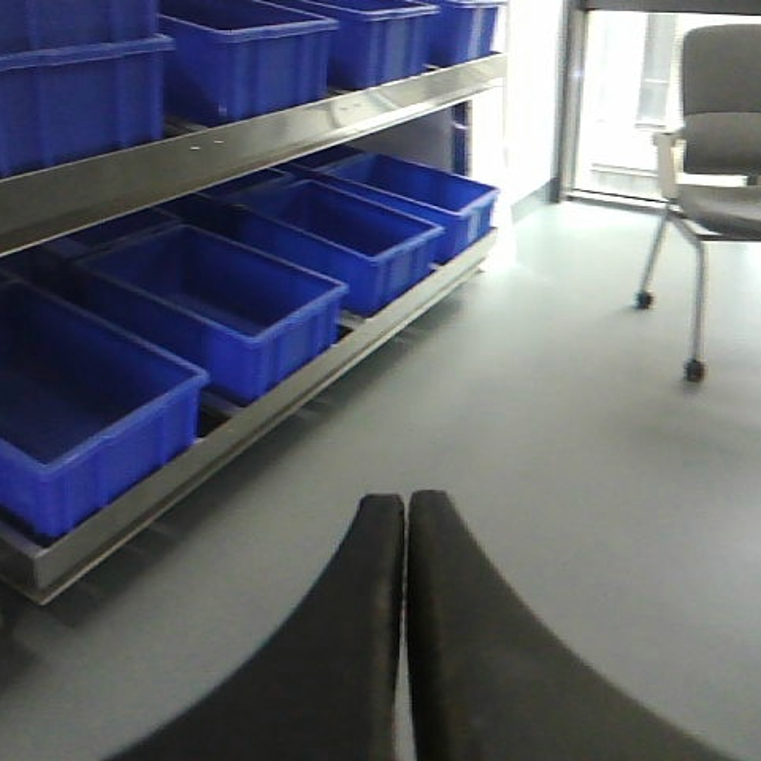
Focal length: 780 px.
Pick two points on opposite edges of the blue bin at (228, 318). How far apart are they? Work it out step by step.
Actual size ≈ 54.1 cm
Opposite edges: (81, 263), (319, 353)
Size in the image = √((319 - 81)² + (353 - 263)²) = 254 px
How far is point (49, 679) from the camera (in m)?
1.27
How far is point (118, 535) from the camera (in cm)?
132.2
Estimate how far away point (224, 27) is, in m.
1.62
